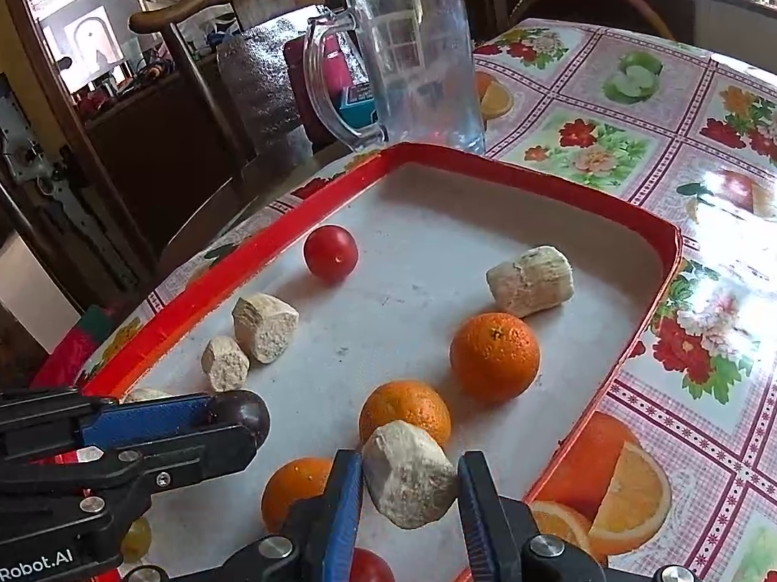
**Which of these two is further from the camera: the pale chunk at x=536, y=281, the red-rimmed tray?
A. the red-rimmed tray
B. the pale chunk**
A.

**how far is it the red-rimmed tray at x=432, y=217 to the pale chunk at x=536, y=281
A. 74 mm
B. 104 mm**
B.

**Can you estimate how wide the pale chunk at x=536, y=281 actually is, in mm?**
27 mm.

